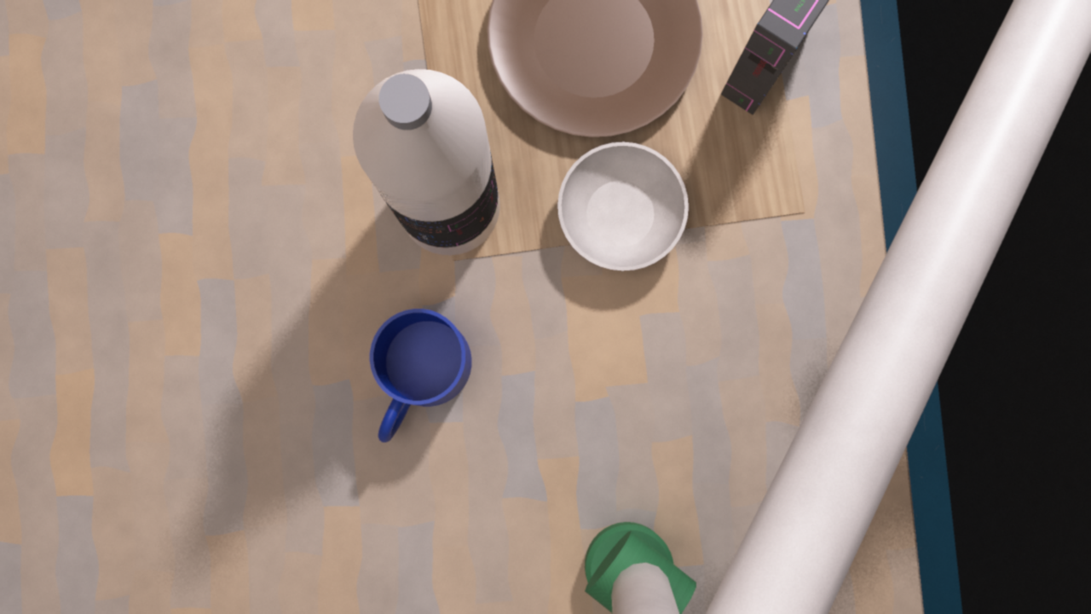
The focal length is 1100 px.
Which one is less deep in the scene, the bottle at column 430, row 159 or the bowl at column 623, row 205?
The bottle

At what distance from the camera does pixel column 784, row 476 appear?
0.44 m

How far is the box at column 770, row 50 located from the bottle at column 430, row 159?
0.29 m

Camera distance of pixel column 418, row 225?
0.82 m

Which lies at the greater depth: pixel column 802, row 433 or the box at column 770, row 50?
The box at column 770, row 50

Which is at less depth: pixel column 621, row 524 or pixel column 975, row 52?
Pixel column 621, row 524

